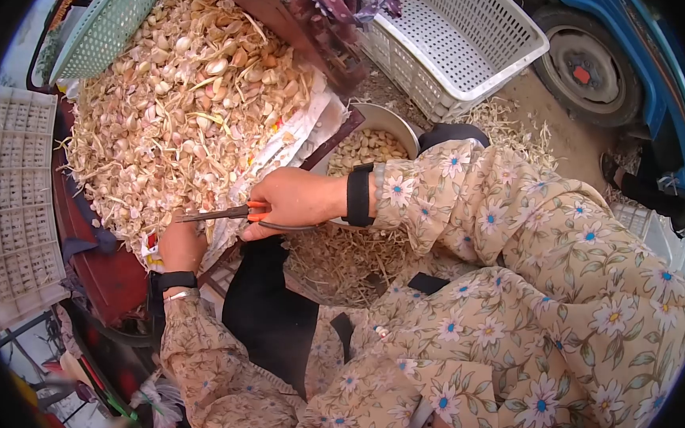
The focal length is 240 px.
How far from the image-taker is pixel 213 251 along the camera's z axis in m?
0.396

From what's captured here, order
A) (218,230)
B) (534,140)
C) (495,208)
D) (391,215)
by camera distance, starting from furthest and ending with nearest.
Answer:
1. (534,140)
2. (218,230)
3. (391,215)
4. (495,208)

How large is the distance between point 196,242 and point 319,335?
0.828 feet

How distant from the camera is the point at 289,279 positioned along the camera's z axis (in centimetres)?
76.3

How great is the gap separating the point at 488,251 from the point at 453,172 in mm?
80

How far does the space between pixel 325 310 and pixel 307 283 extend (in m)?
0.407

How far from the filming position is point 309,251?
72.3 cm

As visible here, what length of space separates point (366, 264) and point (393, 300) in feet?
1.348

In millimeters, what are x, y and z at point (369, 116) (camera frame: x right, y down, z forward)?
(63, -224, 528)

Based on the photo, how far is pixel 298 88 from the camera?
31.8 cm

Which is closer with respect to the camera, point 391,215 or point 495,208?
point 495,208

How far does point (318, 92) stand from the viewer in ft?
0.936

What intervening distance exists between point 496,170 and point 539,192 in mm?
47

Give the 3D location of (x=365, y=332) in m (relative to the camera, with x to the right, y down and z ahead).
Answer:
(0.032, 0.168, 0.315)

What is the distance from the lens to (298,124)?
32.2 cm

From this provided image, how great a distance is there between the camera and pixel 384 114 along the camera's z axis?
48.8 cm

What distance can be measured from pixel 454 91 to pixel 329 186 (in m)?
0.338

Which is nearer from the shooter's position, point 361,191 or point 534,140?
point 361,191

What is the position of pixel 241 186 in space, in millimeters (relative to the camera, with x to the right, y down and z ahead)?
(-153, -41, 348)

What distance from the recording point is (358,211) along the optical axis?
24.2 cm

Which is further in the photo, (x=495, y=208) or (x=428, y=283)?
(x=428, y=283)

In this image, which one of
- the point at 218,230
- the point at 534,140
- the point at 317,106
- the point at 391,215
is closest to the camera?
the point at 391,215

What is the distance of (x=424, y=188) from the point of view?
21.2cm
